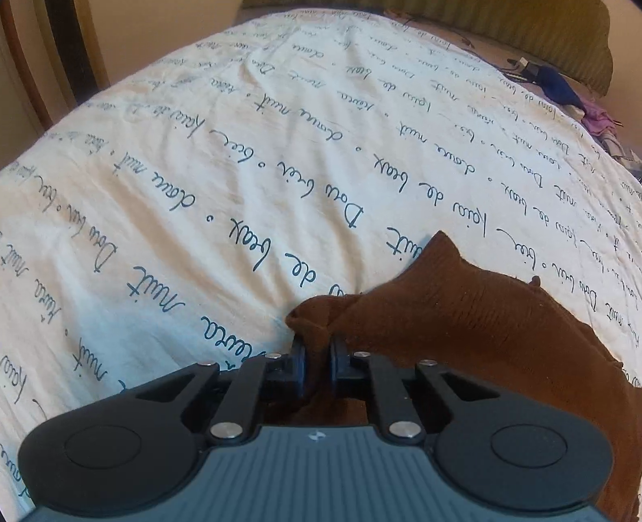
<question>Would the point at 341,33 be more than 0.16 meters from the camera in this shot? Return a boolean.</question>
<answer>True</answer>
